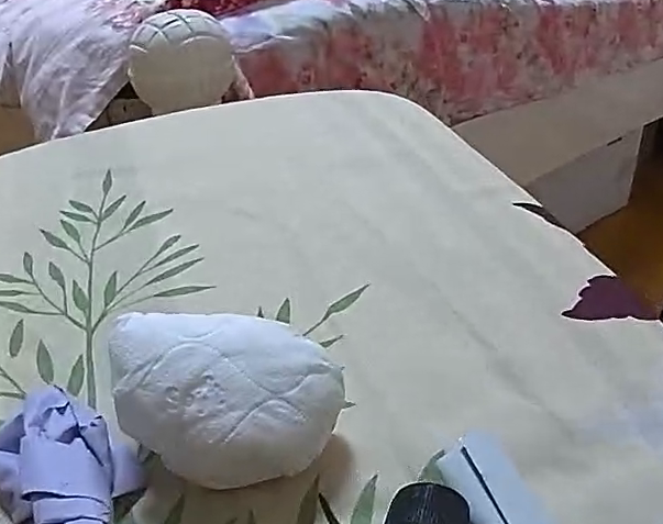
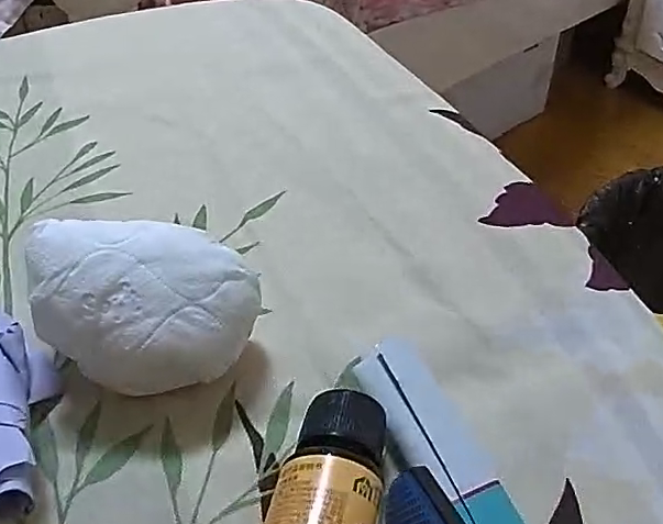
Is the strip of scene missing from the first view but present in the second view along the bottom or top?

Bottom

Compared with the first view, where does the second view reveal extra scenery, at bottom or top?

Bottom

